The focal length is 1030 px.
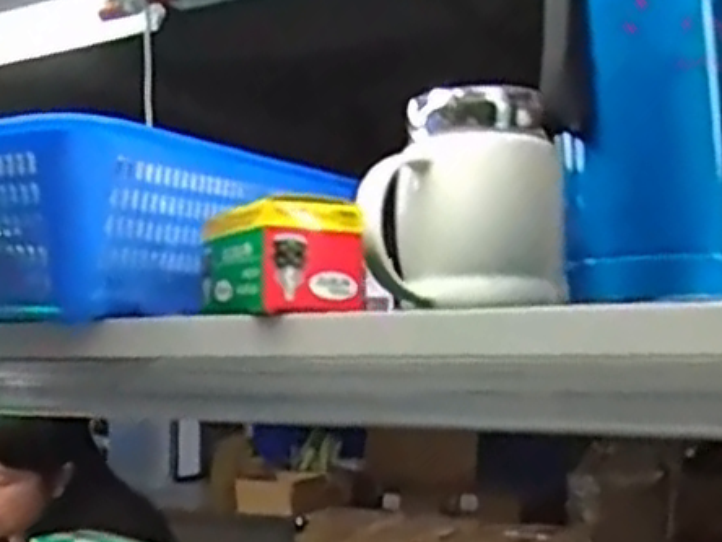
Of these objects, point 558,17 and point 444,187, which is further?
point 444,187

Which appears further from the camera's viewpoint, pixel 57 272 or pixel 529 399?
pixel 57 272

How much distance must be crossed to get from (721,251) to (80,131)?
11.51 inches

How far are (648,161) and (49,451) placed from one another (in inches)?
52.42

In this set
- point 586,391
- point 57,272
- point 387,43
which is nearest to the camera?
point 586,391

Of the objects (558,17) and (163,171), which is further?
(163,171)

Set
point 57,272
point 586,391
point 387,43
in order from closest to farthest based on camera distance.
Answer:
point 586,391 → point 57,272 → point 387,43

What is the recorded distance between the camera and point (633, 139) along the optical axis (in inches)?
16.68

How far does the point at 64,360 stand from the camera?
0.526m

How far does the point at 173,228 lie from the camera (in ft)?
1.741

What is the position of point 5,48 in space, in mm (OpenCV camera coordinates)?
(-386, -242, 1091)

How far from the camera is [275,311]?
460 millimetres

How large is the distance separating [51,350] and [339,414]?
167 mm

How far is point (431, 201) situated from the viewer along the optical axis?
1.731 feet

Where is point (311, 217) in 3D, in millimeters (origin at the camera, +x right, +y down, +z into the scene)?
(-23, -25, 473)

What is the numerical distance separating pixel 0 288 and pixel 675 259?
0.327 m

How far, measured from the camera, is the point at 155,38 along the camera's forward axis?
3.626ft

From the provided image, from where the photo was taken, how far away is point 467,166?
525mm

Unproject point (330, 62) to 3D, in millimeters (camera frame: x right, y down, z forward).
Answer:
(-42, -293, 1443)

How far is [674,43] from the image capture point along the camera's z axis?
1.358 feet

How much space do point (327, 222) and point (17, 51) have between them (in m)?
0.753

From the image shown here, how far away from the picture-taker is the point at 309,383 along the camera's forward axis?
454 millimetres

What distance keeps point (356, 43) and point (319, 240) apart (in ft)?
3.311
